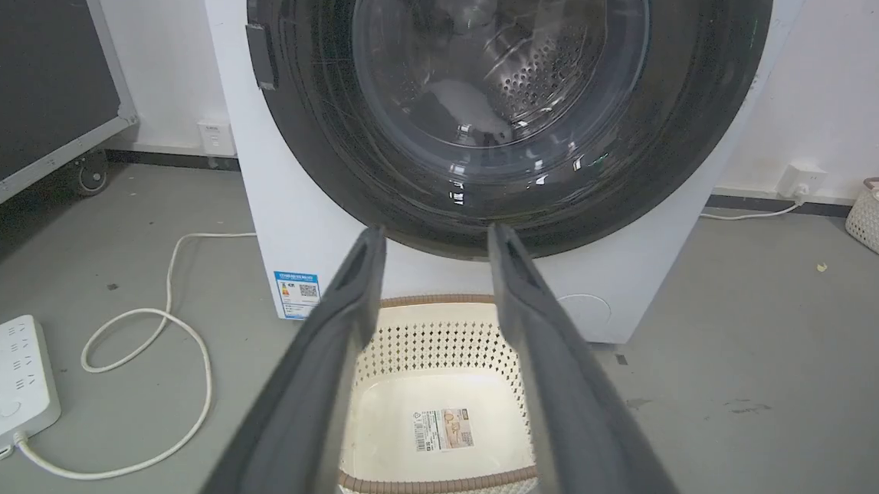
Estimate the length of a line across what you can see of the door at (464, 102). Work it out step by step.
Real size ~ 48.0 cm
Edge pixels: (267, 102), (742, 102)
Size in pixels = 742 - 267 = 475 px
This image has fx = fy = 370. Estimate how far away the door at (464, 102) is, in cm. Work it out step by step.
Depth = focal length * real size / size in pixels = 370 * 48.0 / 475 = 37.4 cm
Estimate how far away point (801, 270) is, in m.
0.877
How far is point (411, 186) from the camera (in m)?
0.453
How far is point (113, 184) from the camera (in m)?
1.038
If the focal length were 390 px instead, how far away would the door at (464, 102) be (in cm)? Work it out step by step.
Depth = focal length * real size / size in pixels = 390 * 48.0 / 475 = 39.4 cm
